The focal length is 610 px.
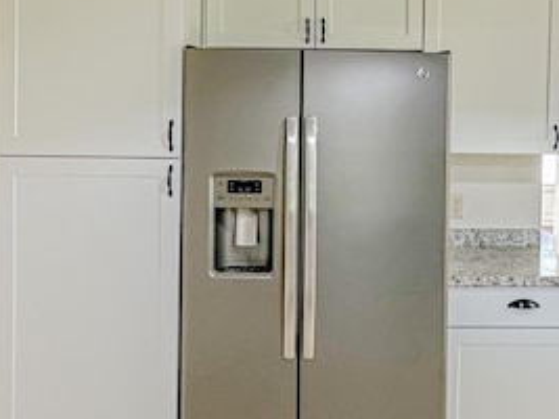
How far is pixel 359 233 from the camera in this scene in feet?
6.93

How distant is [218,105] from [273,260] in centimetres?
56

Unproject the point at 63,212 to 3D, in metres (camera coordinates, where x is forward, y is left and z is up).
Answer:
(2.05, 0.73, 0.00)

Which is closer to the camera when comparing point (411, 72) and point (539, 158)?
point (411, 72)

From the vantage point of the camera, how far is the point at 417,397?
219 cm

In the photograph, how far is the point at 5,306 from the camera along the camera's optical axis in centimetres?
208

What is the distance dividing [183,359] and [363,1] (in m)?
1.68

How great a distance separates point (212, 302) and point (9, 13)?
1182 millimetres

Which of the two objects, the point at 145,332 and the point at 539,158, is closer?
the point at 145,332

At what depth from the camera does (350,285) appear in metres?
2.13

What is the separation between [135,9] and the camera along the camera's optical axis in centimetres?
198

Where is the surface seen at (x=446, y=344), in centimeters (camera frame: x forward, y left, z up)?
(224, -59, -47)

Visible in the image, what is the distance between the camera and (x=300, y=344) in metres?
2.14

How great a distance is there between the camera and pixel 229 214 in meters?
2.12

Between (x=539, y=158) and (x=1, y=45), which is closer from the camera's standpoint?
(x=1, y=45)

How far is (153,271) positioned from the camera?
2.09m

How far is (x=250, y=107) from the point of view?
204 cm

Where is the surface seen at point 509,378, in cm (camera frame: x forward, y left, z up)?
(246, -89, -64)

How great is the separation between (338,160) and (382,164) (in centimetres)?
15

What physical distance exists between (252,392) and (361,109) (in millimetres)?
1032

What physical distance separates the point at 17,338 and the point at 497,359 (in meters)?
1.77
